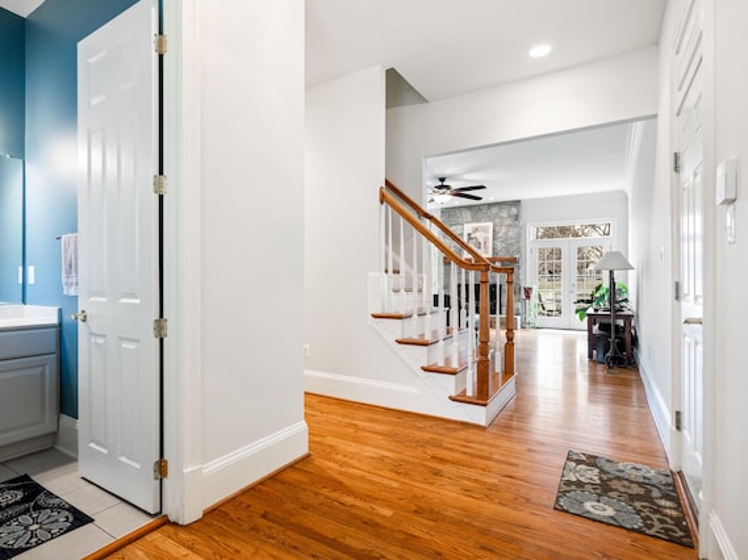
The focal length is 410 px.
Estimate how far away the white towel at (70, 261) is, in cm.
254.7
